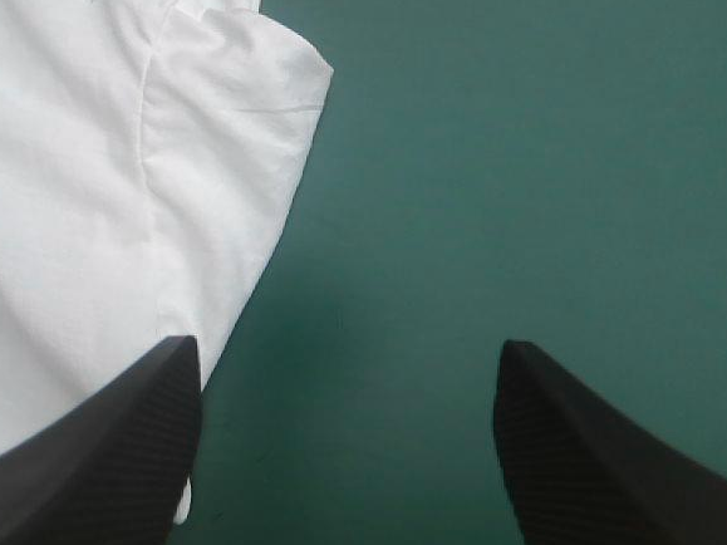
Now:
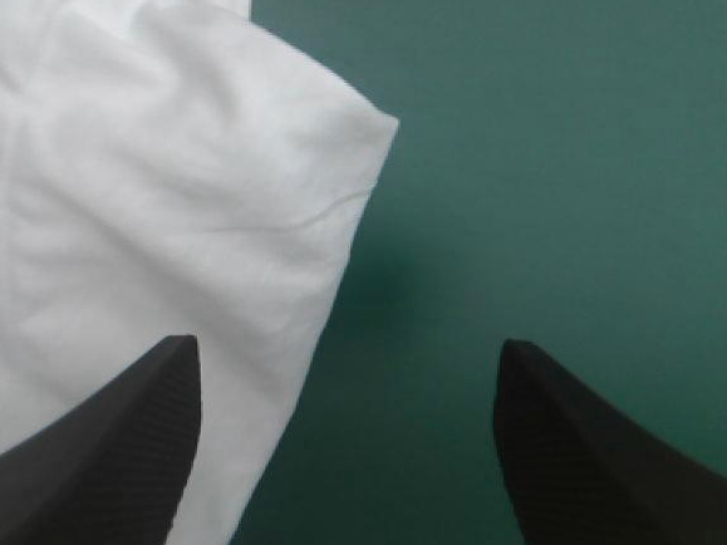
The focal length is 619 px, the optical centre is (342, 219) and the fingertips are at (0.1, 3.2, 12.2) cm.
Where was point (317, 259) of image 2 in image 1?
[293, 136]
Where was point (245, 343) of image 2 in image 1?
[255, 179]
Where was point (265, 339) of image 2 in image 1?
[266, 175]
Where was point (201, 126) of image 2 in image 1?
[236, 55]
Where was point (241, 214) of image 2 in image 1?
[255, 101]
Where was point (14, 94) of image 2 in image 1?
[149, 45]
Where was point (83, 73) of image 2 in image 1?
[177, 38]
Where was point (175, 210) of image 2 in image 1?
[224, 96]
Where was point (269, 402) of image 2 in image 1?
[268, 217]
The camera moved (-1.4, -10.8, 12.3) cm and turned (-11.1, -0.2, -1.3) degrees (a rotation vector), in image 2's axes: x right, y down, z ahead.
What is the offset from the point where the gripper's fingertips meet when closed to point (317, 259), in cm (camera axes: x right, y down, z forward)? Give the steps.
In image 1: (293, 136)
Lens distortion: small
Corrected for the turn = (293, 136) rotated by (11.1, 0.2, 1.3) degrees = (296, 8)
Disparity in y = 8 - 259 = -251 px
Pixels from centre = 8 - 219 = -211 px
Depth = (focal length * move down - pixels from centre * move ahead) / disparity = (619 * (-10.8) - (-211) * 12.3) / (-251) = (-6685.2 - (-2595.3)) / (-251) = -4089.9 / (-251) = 16.3 cm
Right of the camera = (x - centre x) * depth / focal length = (317 - 342) * 16.3 / 619 = -0.7 cm
Down from the camera = (y - centre y) * depth / focal length = (259 - 219) * 16.3 / 619 = 1.1 cm
Offset = (right, down, depth) - fingertips = (-0.7, 1.1, 16.3) - (0.1, 3.2, 12.2) = (-0.8, -2.1, 4.1) cm
Between the fingers? no
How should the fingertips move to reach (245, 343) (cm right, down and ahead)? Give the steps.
In image 1: (255, 179)
Lens distortion: small
Corrected for the turn = (255, 179) rotated by (11.1, 0.2, 1.3) degrees = (257, 54)
Disparity in y = 54 - 343 = -289 px
Pixels from centre = 54 - 219 = -165 px
Depth = (focal length * move down - pixels from centre * move ahead) / disparity = (619 * (-10.8) - (-165) * 12.3) / (-289) = (-6685.2 - (-2029.5)) / (-289) = -4655.7 / (-289) = 16.1 cm
Right of the camera = (x - centre x) * depth / focal length = (245 - 342) * 16.1 / 619 = -2.5 cm
Down from the camera = (y - centre y) * depth / focal length = (343 - 219) * 16.1 / 619 = 3.2 cm
Offset = (right, down, depth) - fingertips = (-2.5, 3.2, 16.1) - (0.1, 3.2, 12.2) = (-2.6, 0.0, 3.9) cm
Between the fingers? no
